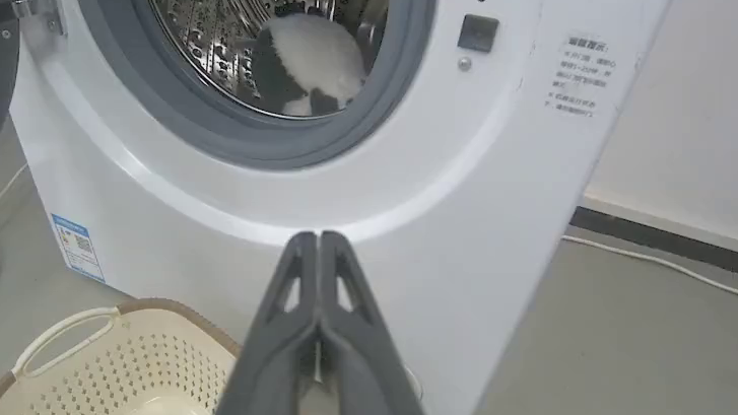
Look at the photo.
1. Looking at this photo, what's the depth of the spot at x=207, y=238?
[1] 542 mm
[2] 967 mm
1
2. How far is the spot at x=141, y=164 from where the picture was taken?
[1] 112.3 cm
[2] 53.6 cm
2
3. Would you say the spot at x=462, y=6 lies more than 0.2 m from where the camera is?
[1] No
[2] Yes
2
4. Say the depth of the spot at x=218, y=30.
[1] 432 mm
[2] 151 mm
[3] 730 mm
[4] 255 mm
3
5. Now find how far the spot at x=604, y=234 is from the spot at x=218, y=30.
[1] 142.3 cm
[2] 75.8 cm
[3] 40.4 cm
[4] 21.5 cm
2
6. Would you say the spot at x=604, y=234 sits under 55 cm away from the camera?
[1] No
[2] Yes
1
